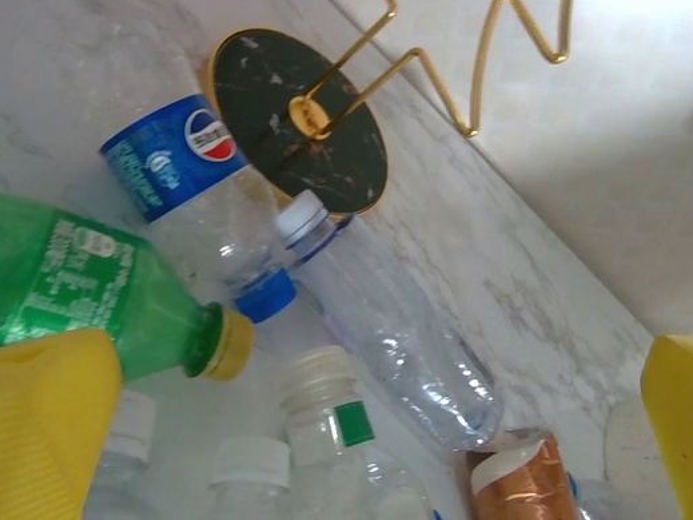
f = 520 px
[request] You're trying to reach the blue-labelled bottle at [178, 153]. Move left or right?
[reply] Left
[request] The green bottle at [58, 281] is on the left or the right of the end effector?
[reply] Left
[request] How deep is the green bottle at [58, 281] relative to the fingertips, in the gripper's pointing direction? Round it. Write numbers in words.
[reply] Six centimetres
